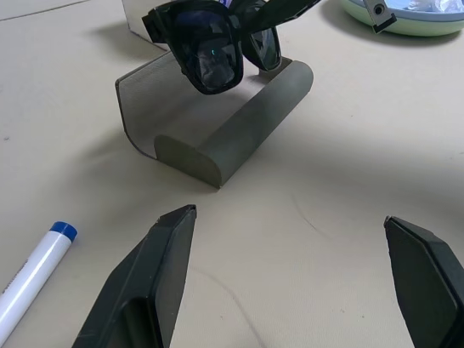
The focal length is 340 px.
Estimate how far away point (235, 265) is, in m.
0.199
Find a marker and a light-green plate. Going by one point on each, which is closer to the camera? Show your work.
Marker: at (17, 297), depth ≈ 16.7 cm
Light-green plate: at (408, 27), depth ≈ 41.2 cm
Compare the depths: 16.7 < 41.2
Answer: marker
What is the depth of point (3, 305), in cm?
16.3
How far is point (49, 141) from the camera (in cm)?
26.1
